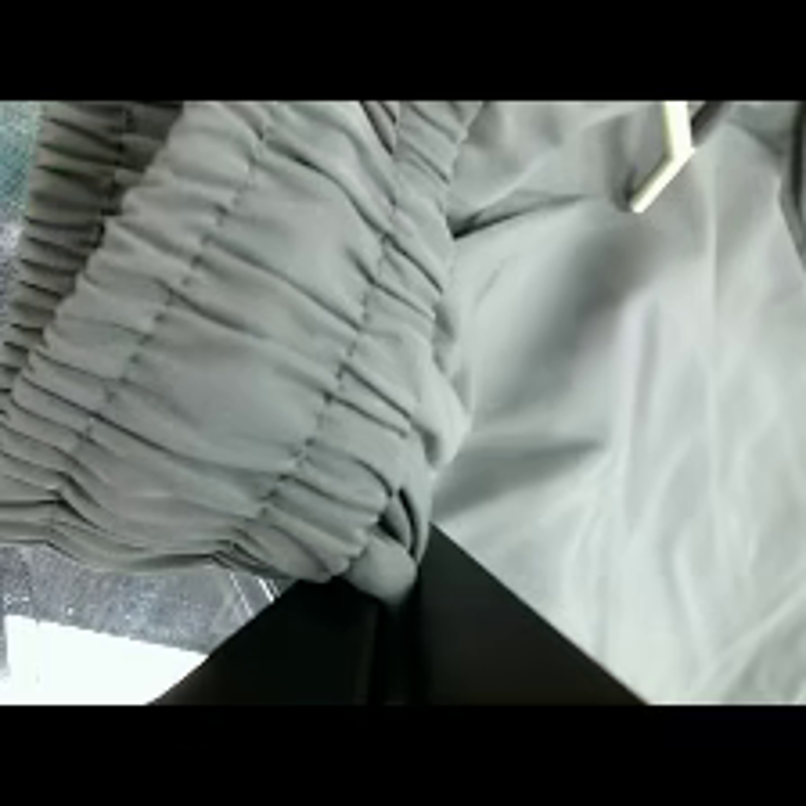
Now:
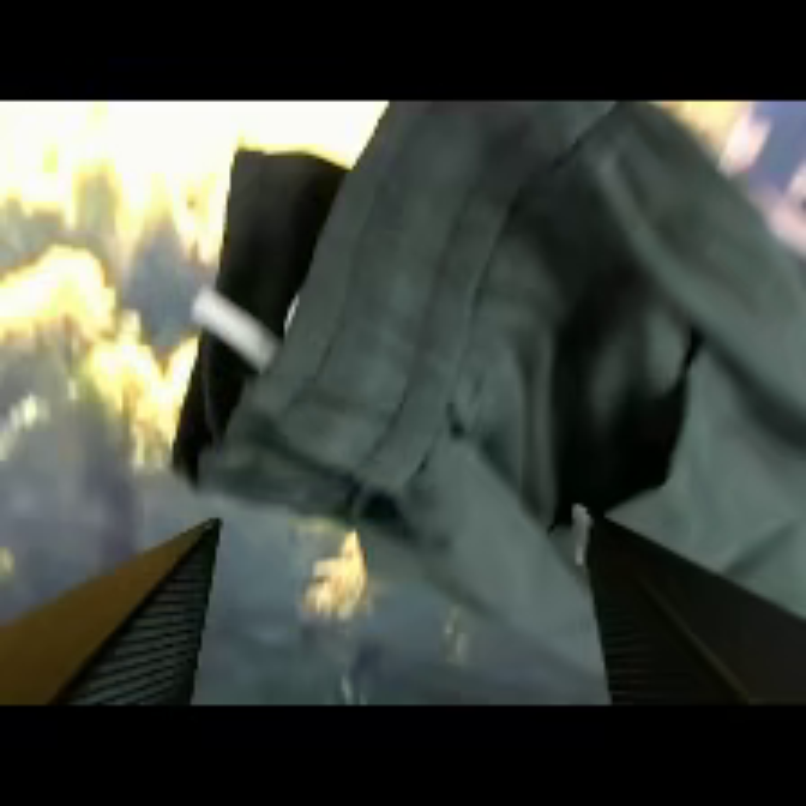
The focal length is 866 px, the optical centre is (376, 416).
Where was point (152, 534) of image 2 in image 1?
out of view
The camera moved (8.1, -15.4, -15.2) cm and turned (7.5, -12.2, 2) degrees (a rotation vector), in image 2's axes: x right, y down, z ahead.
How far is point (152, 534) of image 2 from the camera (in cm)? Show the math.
In image 1: out of view, so can't triangulate
Depth by eye ≈ 29.0 cm
